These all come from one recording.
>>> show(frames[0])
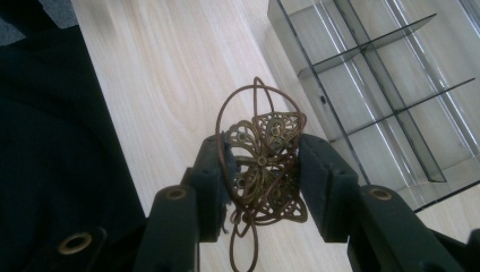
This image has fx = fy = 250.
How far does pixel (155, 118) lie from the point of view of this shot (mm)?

Along the camera's viewing axis, pixel (155, 118) is 211mm out.

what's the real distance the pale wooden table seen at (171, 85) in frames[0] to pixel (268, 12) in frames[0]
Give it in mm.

The direct distance between the pale wooden table seen at (171, 85) in frames[0] and pixel (268, 12) in frames[0] works out to 105mm.

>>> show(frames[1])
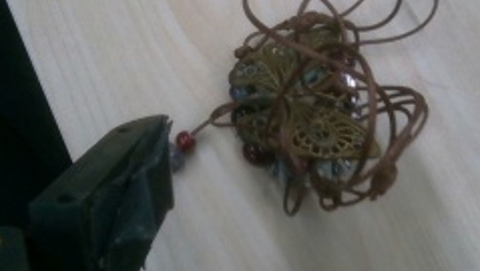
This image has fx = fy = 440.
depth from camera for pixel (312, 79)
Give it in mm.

From the viewpoint of this photo, pixel (312, 79) is 123mm away.

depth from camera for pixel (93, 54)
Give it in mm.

Seen from the camera, pixel (93, 54) lies at a depth of 148mm.

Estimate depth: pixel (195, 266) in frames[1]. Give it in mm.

Pixel (195, 266) in frames[1] appears at a camera distance of 137mm.

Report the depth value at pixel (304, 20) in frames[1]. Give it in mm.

From the lens, pixel (304, 20) in frames[1] is about 135mm away.

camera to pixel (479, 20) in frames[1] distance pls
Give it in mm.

Measured from the camera, pixel (479, 20) in frames[1] is 129mm away.

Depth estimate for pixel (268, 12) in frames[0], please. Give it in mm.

Pixel (268, 12) in frames[0] is at a depth of 212mm.

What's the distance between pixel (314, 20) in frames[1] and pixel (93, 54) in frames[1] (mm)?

The actual distance between pixel (314, 20) in frames[1] and pixel (93, 54) in frames[1] is close to 73mm.

